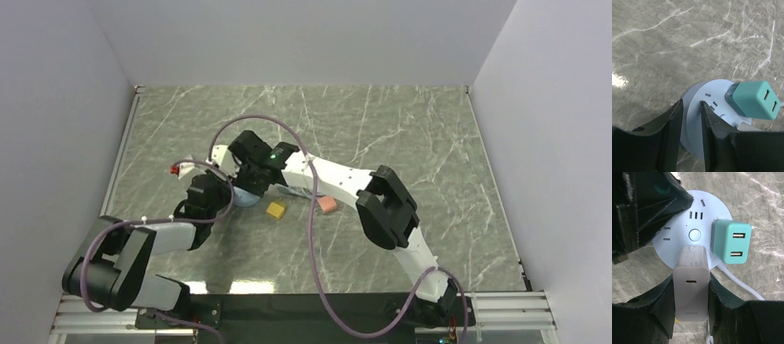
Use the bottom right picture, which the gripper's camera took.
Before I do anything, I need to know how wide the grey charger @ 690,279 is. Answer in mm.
28mm
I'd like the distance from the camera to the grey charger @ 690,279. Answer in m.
0.111m
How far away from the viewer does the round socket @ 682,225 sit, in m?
0.160m
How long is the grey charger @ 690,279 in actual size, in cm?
7.6cm
